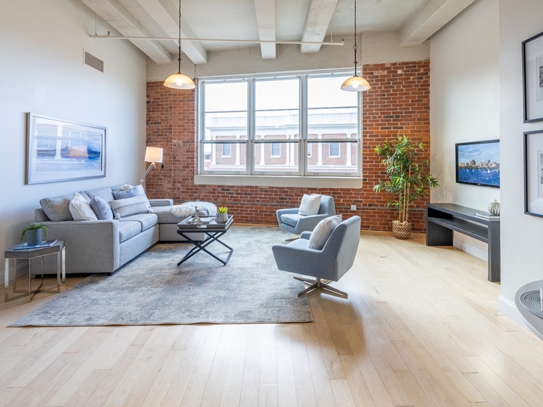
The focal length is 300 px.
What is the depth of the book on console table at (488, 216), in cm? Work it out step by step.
Opposite edges: (474, 213), (500, 219)
Real size ≈ 32.5 cm
Apparent size = √((500 − 474)² + (219 − 213)²) = 27 px
Distance = focal length × real size / apparent size = 300 × 32.5 / 27 = 361.1 cm
